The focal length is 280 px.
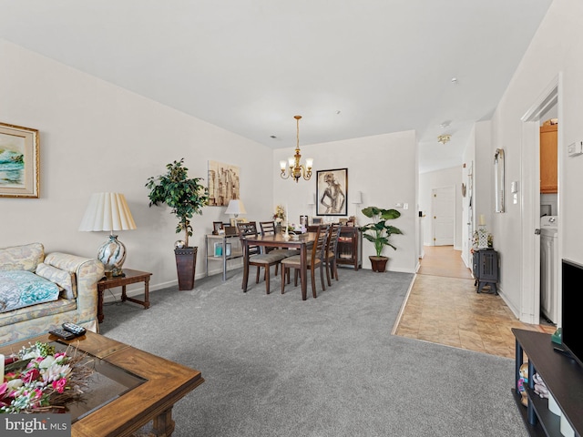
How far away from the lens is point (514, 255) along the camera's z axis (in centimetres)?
315

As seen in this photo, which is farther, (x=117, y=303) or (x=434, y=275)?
(x=434, y=275)

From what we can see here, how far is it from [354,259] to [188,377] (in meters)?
4.52

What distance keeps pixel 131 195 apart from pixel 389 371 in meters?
3.57

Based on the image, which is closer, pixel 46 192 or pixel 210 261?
pixel 46 192

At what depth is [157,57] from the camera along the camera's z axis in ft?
9.50

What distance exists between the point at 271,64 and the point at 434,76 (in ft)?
6.08

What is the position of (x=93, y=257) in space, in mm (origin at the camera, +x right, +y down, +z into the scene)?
(-2321, 453, 3324)

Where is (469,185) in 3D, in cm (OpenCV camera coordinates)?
(375, -70, 598)

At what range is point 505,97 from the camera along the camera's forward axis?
361 centimetres

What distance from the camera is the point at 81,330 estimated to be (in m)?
1.60

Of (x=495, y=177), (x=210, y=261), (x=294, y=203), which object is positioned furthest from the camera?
(x=294, y=203)

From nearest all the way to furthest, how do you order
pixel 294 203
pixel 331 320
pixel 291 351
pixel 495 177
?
pixel 291 351 < pixel 331 320 < pixel 495 177 < pixel 294 203

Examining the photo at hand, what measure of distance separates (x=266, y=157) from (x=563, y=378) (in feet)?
19.4

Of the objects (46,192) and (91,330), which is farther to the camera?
(46,192)

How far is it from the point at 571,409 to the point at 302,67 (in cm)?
320

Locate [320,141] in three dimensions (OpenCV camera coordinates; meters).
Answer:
(0.61, -1.65, 6.07)

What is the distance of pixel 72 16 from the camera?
2320mm

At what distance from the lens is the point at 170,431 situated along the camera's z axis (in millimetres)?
1137

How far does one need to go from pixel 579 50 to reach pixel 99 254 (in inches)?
170

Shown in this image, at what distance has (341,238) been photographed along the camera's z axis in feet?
18.2

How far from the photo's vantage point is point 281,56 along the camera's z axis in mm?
2850

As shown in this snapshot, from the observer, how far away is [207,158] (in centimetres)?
486
